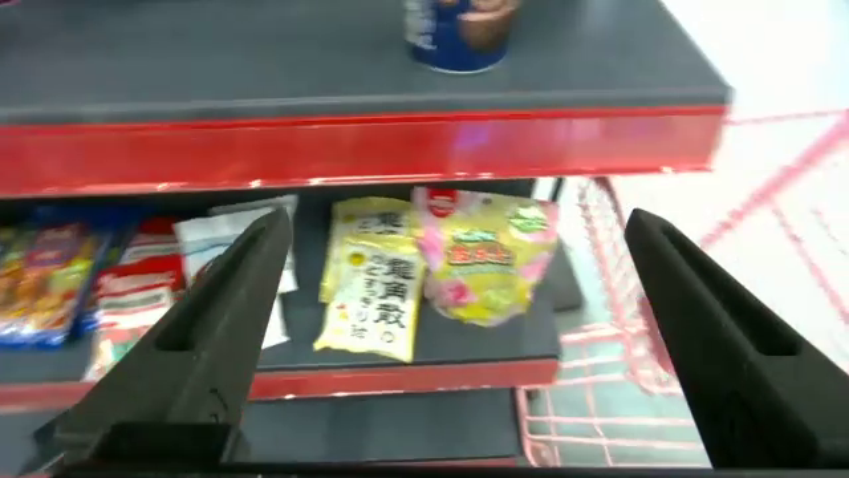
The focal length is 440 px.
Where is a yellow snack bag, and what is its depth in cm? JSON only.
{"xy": [484, 233], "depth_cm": 51.0}
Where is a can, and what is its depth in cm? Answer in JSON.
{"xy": [458, 28], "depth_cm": 24.0}
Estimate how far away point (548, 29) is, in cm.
29.3
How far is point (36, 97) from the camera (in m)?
0.255
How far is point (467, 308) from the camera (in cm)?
58.3
